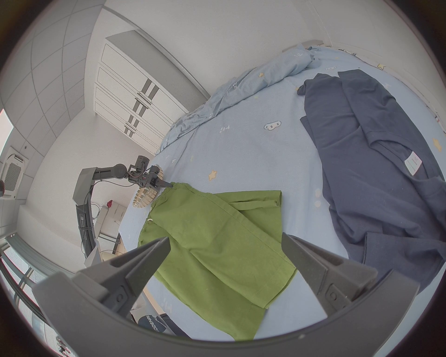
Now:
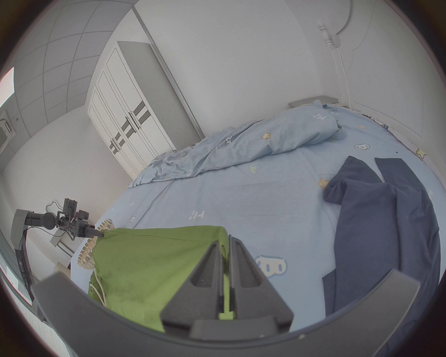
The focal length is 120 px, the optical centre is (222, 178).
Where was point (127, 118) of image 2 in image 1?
[136, 99]
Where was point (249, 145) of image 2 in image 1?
[250, 83]
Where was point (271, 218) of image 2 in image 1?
[269, 110]
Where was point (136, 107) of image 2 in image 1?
[143, 86]
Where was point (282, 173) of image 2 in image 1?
[274, 92]
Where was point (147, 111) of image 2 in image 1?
[155, 86]
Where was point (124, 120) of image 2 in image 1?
[134, 101]
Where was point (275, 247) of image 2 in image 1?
[273, 118]
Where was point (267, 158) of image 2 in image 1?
[265, 89]
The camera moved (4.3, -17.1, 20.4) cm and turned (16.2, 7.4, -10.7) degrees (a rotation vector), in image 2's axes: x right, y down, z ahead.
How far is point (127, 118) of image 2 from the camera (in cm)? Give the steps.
Same point in image 1: (136, 99)
Lens distortion: too large to triangulate
Depth ≈ 113.7 cm
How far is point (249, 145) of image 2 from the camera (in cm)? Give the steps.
Same point in image 1: (250, 83)
Lens distortion: too large to triangulate
Depth ≈ 44.2 cm
